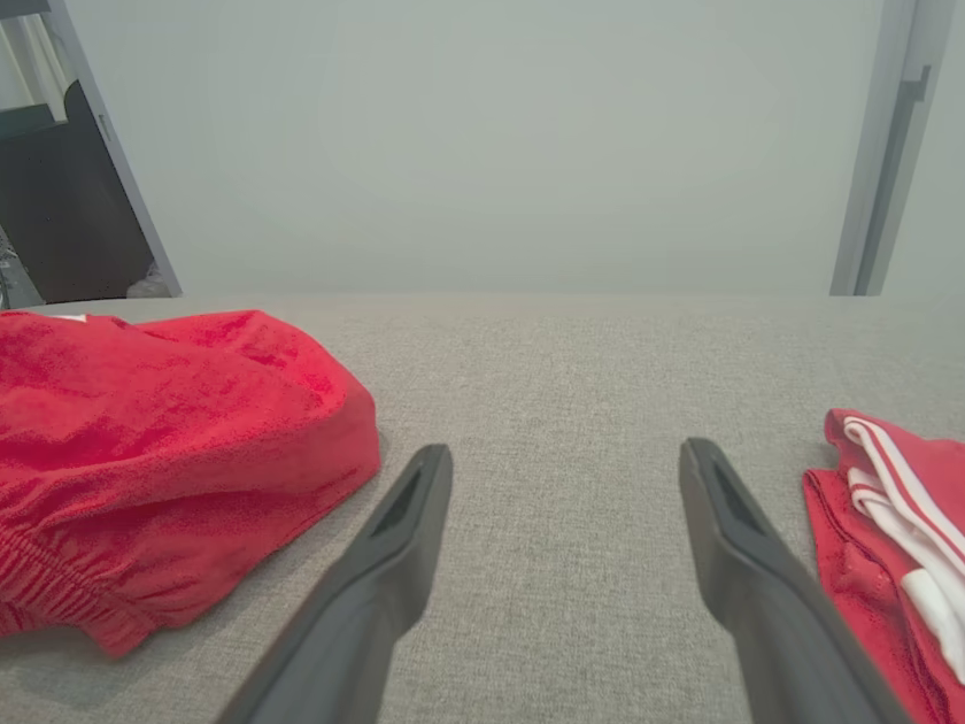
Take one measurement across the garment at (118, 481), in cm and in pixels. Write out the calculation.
True size ≈ 11.9 cm
Edges: (118, 320), (118, 655)
Size in the image = 655 - 320 = 335 px
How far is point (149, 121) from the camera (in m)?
0.717
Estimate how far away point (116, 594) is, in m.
0.180
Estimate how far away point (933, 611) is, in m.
0.170
